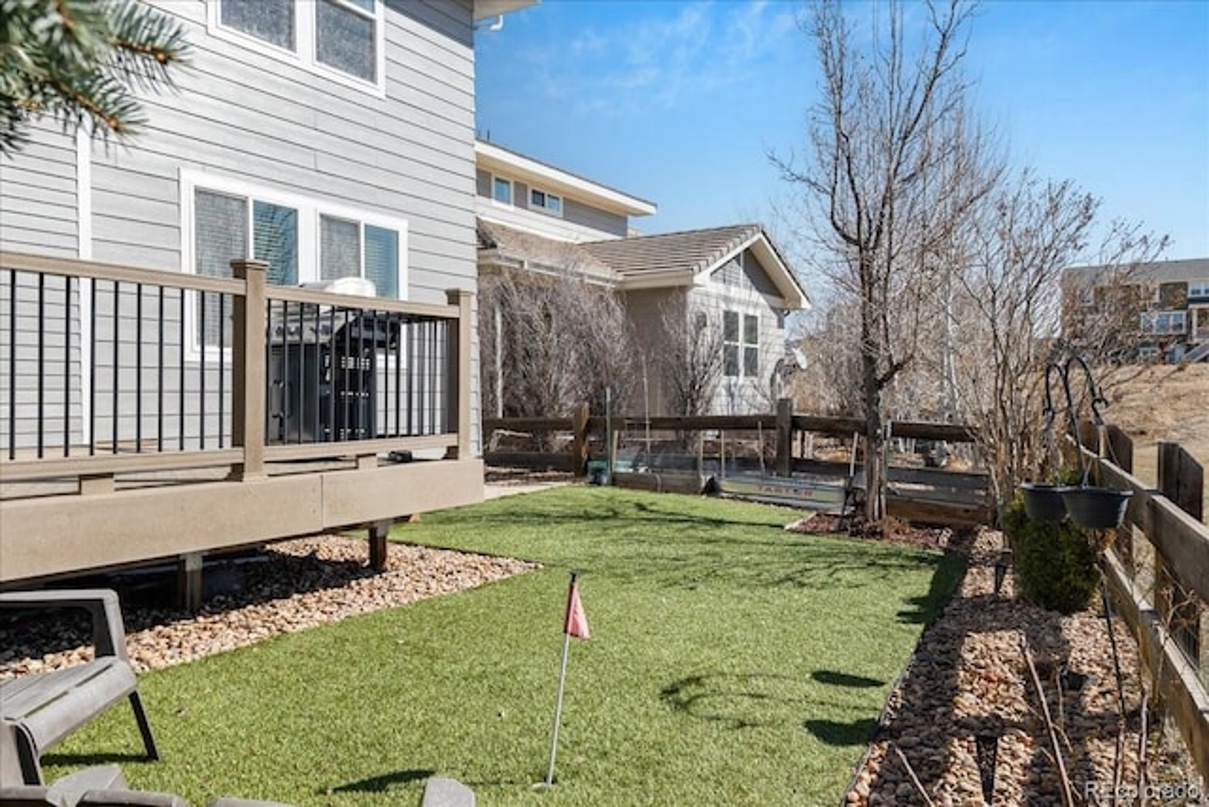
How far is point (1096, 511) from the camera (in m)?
3.34
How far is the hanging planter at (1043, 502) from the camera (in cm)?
375.4
